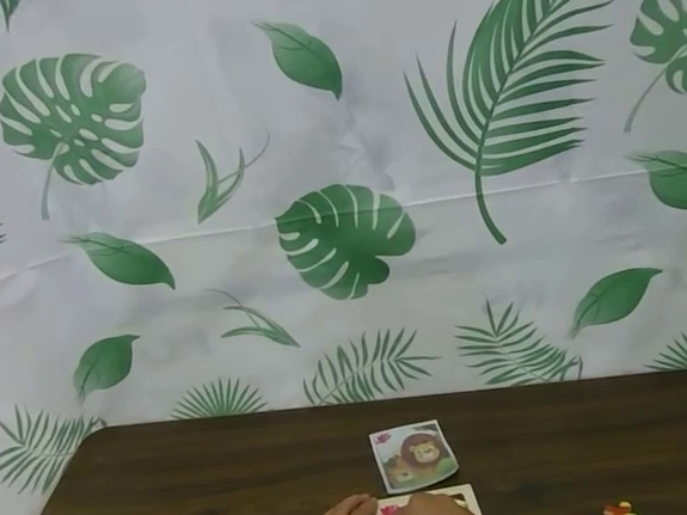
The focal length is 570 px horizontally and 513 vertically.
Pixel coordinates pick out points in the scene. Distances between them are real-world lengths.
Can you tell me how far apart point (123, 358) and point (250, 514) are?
10.05 inches

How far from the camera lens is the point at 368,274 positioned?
637mm

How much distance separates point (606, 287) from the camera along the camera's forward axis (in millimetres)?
639

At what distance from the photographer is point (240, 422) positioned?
70.8cm

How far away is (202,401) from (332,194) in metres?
0.338

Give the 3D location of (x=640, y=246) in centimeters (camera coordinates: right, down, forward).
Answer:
(32.5, -1.4, 62.0)

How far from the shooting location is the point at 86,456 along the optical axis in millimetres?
680

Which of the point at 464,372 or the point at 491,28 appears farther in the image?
the point at 464,372

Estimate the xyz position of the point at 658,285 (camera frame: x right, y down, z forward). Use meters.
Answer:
(0.353, 0.036, 0.633)

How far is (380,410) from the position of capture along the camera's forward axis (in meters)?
0.698

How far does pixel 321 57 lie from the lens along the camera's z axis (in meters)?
0.530

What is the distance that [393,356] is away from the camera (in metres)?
0.684

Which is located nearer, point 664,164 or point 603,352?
point 664,164

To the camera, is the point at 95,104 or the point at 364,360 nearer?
the point at 95,104

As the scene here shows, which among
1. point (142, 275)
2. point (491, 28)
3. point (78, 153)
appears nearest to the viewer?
point (491, 28)

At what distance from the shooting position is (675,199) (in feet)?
1.948

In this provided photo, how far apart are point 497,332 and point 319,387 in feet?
0.748

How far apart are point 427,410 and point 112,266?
0.408 m

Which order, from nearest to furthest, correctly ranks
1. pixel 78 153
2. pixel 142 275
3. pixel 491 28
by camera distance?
pixel 491 28 < pixel 78 153 < pixel 142 275

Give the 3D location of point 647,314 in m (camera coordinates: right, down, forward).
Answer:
(0.351, 0.073, 0.650)

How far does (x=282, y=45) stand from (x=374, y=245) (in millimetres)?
237

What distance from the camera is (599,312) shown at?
0.649m

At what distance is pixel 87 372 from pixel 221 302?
0.193 m
